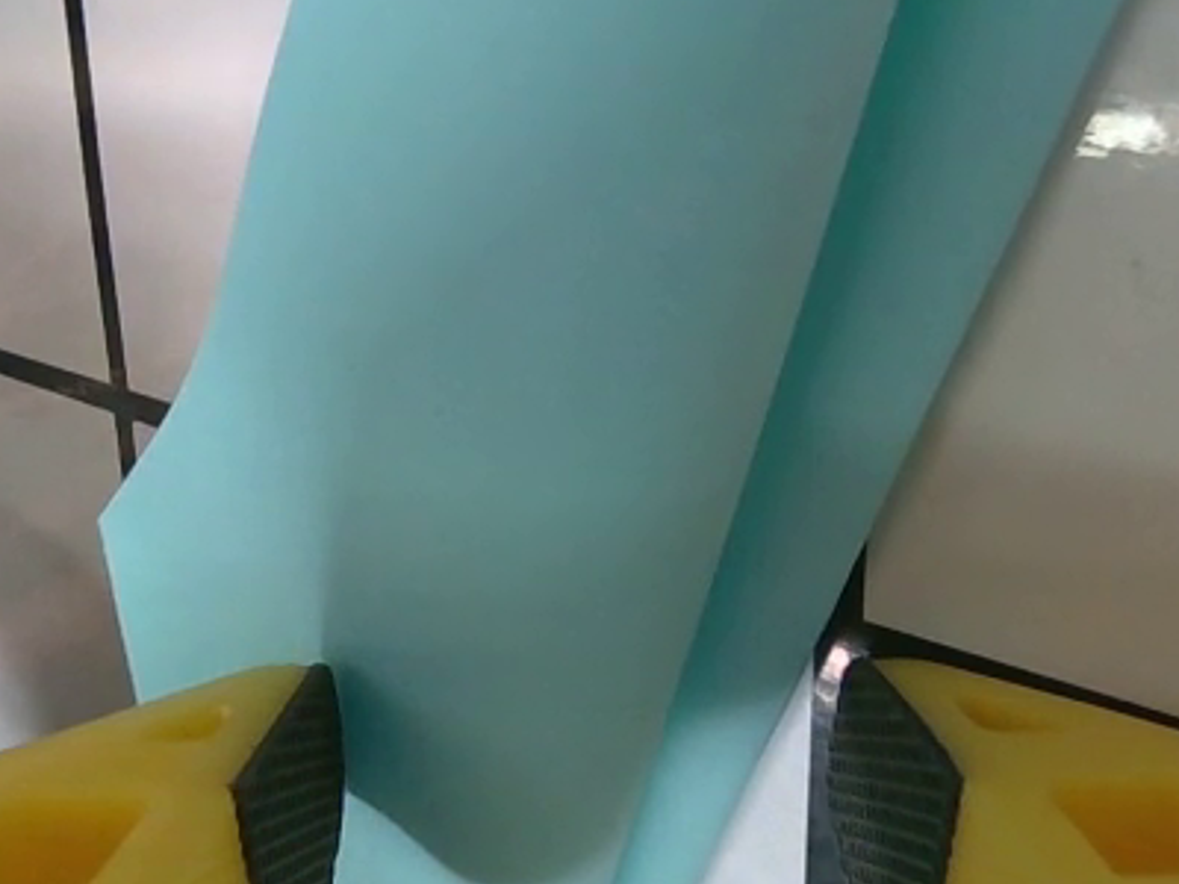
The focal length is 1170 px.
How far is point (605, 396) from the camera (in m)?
0.083
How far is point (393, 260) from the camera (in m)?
0.089
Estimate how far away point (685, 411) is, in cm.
8.2
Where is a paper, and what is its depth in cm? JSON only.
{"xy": [446, 467], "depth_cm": 9.0}
